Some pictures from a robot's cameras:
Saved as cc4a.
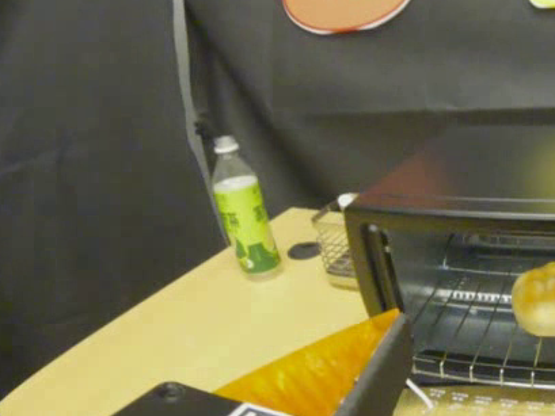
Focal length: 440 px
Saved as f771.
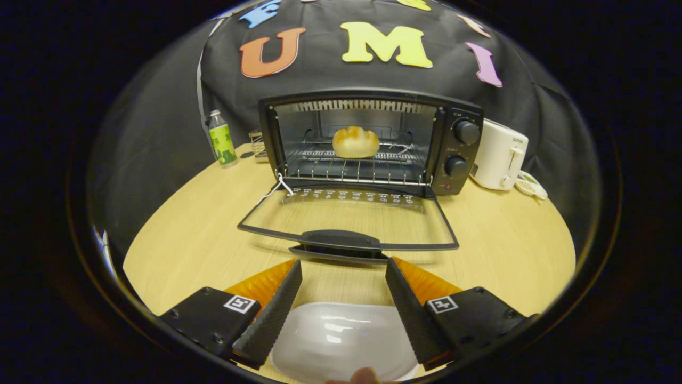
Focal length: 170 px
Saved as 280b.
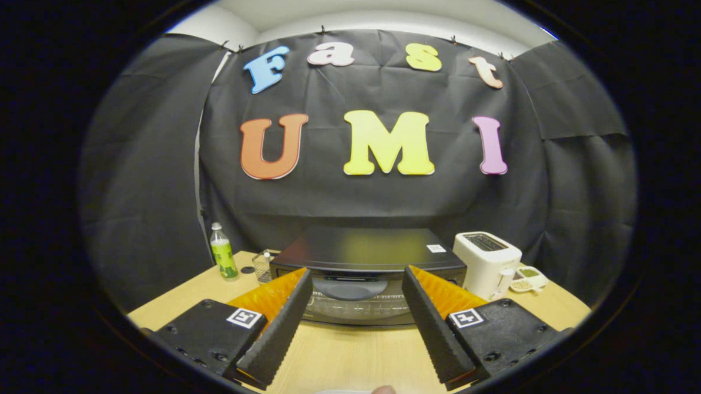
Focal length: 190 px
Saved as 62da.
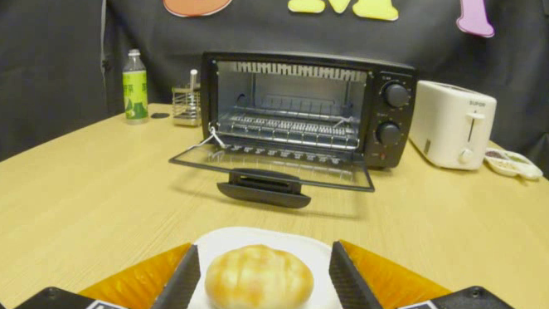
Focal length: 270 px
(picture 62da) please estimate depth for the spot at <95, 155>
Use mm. Looking through the camera, the spot at <95, 155> is about 410 millimeters away.
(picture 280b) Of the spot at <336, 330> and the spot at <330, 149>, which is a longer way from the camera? Of the spot at <336, 330> and the spot at <330, 149>, the one sitting further away is the spot at <330, 149>.
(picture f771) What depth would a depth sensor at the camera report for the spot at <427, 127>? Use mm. In camera coordinates, the spot at <427, 127> has a depth of 227 millimeters.
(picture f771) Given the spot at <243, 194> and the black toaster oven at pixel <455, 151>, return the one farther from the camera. When the spot at <243, 194> and the black toaster oven at pixel <455, 151> are compared by camera distance, the farther is the spot at <243, 194>.
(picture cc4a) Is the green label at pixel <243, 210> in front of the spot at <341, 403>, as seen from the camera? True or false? false
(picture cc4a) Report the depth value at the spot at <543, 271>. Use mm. Measured from the camera, the spot at <543, 271> is 256 millimeters away.
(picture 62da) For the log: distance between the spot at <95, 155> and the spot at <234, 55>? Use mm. A string stretched from the spot at <95, 155> to the spot at <234, 55> would measure 324 millimeters.
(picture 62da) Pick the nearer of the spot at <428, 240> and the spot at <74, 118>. Of the spot at <428, 240> and the spot at <74, 118>, the camera is closer to the spot at <428, 240>.
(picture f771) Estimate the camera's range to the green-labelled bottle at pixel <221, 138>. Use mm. The green-labelled bottle at pixel <221, 138> is at a depth of 355 millimeters.
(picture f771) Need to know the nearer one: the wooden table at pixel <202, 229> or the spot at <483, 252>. From the camera's viewpoint, the closer of the wooden table at pixel <202, 229> and the spot at <483, 252> is the spot at <483, 252>.
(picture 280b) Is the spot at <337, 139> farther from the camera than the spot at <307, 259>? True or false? true
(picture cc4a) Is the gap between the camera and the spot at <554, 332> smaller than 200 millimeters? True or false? false
